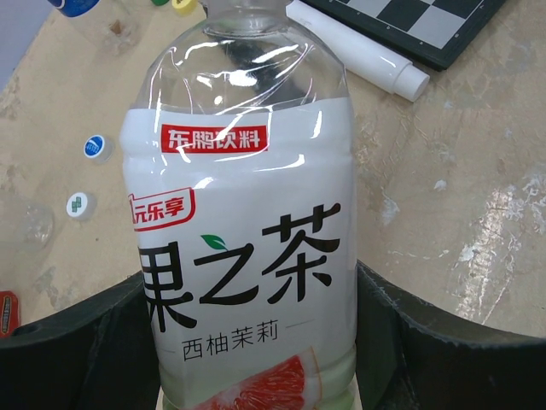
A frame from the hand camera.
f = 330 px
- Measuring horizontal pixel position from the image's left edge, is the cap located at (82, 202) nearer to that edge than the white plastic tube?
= yes
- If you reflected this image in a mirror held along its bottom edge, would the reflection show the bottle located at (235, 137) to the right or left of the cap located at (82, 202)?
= right
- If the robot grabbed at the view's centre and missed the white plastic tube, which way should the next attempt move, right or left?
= right
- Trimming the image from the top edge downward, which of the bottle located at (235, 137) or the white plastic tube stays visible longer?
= the bottle
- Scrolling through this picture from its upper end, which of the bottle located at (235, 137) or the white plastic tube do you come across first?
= the white plastic tube
